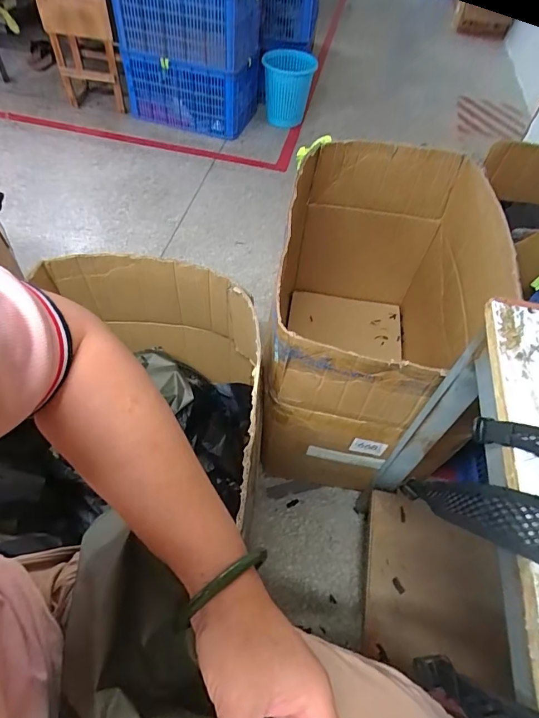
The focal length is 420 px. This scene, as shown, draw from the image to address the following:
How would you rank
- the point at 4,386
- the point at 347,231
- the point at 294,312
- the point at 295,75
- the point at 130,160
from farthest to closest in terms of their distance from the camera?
the point at 295,75 → the point at 130,160 → the point at 294,312 → the point at 347,231 → the point at 4,386

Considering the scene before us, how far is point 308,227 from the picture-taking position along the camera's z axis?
4.235ft

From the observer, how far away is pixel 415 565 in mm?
862

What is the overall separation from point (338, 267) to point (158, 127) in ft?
4.581

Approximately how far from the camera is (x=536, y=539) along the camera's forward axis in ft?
1.179

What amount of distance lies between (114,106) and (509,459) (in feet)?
7.900

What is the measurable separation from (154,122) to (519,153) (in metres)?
1.733

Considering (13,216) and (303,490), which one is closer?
(303,490)

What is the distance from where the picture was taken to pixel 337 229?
1293mm

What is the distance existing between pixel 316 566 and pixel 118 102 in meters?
2.285

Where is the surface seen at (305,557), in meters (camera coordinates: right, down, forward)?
(0.087, 0.484, 1.018)

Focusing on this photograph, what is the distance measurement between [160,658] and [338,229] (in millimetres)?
1208

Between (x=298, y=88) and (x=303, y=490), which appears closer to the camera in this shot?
(x=303, y=490)

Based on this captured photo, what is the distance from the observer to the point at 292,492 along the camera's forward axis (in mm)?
1110

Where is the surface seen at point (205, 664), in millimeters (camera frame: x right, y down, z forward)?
(-37, 174, 238)

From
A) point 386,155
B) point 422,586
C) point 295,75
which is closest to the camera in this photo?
point 422,586

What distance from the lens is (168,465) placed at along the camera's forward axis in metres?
0.281

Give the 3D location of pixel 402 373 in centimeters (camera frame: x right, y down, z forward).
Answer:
(21.7, 2.3, 68.2)

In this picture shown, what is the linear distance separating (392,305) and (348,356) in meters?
0.845

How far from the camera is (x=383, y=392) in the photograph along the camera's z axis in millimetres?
731

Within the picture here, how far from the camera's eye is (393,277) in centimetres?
137.6

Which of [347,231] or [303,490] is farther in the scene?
[347,231]

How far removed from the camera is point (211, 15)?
1.733 meters
